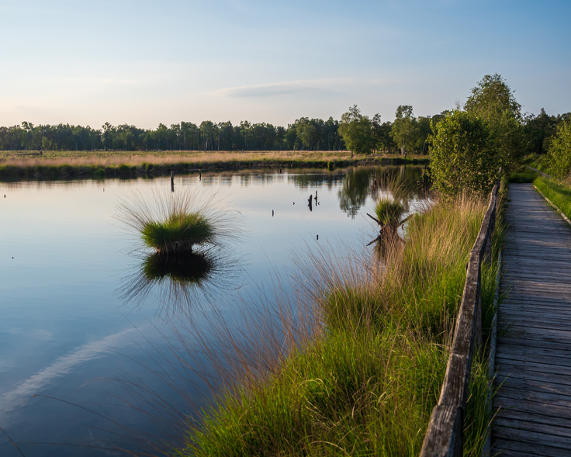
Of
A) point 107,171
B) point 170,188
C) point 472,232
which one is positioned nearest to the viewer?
point 472,232

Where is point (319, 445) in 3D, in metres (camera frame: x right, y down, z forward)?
(0.20, 1.26, 2.42)

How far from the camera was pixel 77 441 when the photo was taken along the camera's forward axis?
14.6 ft

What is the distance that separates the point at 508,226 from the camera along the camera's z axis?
1053cm

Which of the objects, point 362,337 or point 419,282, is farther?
point 419,282

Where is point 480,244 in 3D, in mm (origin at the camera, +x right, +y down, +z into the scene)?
(2215, 176, 4746)

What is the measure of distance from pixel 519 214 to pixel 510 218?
3.30ft

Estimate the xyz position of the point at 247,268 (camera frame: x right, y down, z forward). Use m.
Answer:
(-0.96, 1.03, 10.66)

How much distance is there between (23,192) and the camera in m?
25.9

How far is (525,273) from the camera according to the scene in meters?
6.55

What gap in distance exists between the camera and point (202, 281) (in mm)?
9664

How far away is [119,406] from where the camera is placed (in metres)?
5.04

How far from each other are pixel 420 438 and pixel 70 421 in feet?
14.0

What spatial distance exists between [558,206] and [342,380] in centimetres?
1309

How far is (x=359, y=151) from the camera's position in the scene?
78.9 metres

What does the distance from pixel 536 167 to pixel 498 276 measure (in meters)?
39.5

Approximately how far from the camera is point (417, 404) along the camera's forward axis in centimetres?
264

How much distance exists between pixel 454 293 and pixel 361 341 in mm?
1551

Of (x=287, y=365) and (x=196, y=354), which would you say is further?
(x=196, y=354)

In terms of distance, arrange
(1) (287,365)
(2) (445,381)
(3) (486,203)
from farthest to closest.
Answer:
(3) (486,203)
(1) (287,365)
(2) (445,381)

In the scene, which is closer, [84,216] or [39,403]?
[39,403]

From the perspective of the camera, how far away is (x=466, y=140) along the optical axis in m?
12.5

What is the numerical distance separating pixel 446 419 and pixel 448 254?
4484 millimetres
